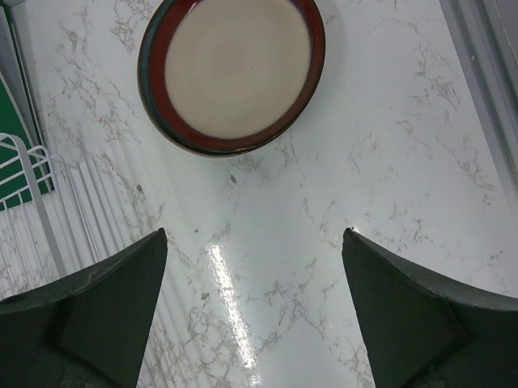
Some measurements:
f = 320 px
aim check on the maroon-rimmed plate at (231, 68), tolerance 32 mm
(Y/N) N
gap between jaw tips and the green board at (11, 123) in millimeters? Distance is 447 mm.
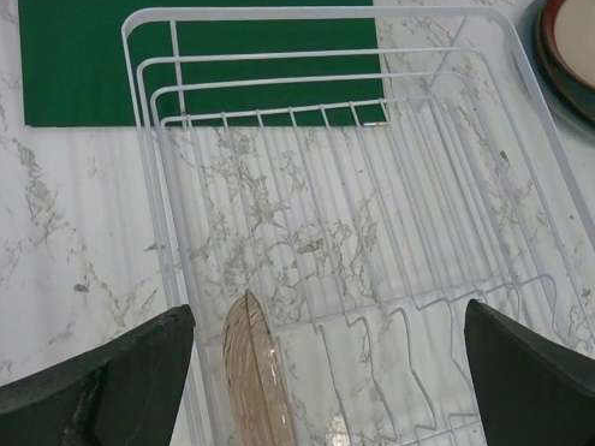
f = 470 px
gap between jaw tips and the green board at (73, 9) in millimeters? Distance is 393 mm.
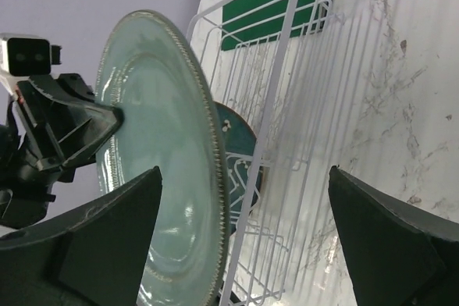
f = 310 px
gap between jaw tips and the teal plate at (150, 76) in millimeters? Distance is 114 mm.
